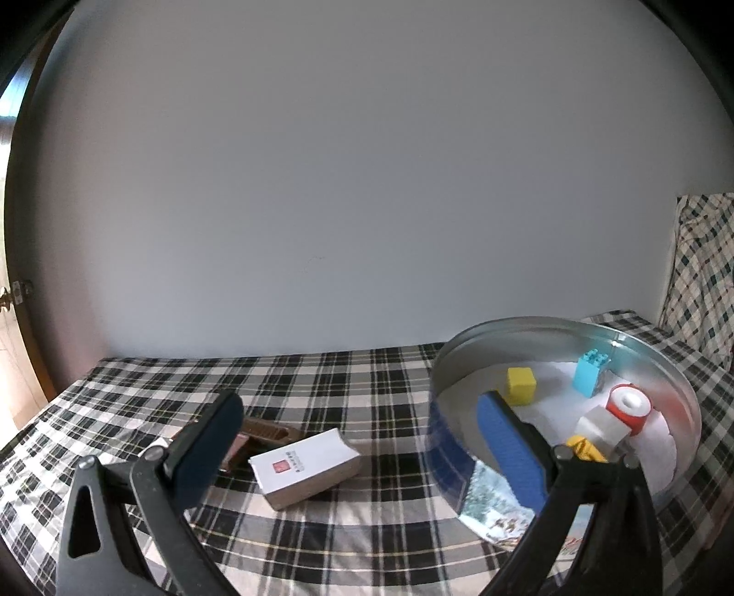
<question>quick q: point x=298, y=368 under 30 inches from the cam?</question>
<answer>yep</answer>
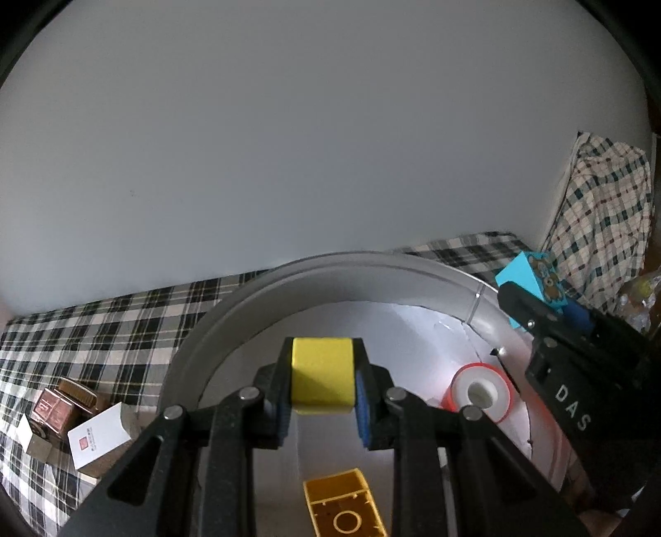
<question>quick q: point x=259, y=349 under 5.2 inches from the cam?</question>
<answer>nope</answer>
